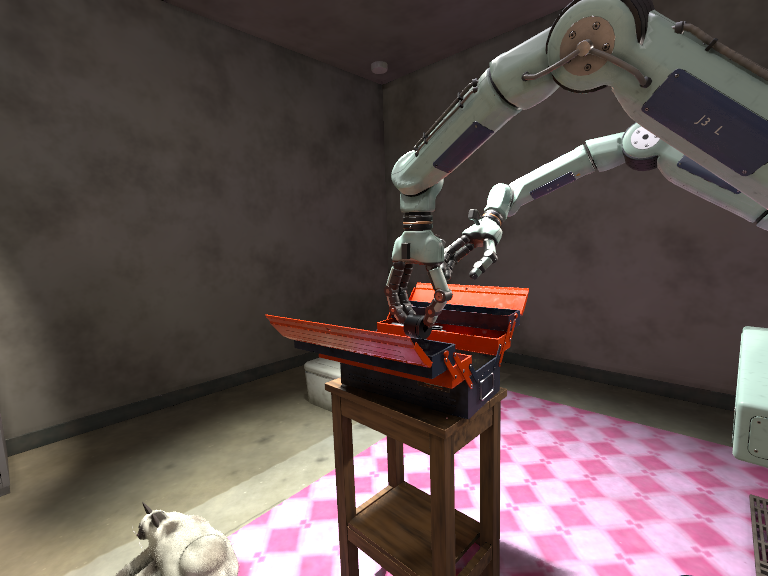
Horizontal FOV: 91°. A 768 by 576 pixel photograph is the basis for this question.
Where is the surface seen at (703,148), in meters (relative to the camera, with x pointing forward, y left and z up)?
(0.416, -0.352, 0.154)

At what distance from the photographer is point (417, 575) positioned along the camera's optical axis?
958 millimetres

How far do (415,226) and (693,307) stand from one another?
2525mm

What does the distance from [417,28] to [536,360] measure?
9.127ft

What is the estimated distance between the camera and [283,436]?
7.179ft

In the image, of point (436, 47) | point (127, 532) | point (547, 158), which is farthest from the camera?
point (436, 47)

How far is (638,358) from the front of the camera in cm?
262.6

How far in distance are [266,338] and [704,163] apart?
3097mm

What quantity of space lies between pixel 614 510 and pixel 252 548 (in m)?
1.419

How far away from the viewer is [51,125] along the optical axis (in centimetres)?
211.7

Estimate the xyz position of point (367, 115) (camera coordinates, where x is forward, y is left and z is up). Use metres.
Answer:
(3.812, 0.166, 1.740)

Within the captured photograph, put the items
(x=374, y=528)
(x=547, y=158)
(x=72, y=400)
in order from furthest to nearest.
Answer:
(x=547, y=158) > (x=72, y=400) > (x=374, y=528)

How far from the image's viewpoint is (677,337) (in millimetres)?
2460

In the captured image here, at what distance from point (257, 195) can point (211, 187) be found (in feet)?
1.182

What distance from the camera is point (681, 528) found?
141.7 cm

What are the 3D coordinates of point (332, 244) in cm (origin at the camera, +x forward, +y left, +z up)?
(359.9, 49.1, 41.4)

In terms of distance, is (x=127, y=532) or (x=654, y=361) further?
(x=654, y=361)

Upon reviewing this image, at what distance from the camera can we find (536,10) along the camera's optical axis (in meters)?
2.711

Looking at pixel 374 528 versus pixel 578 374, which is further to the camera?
pixel 578 374

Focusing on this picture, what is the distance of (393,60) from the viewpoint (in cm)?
339.9

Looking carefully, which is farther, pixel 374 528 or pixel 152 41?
pixel 152 41

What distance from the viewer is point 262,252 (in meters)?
3.086

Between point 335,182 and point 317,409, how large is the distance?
6.871ft
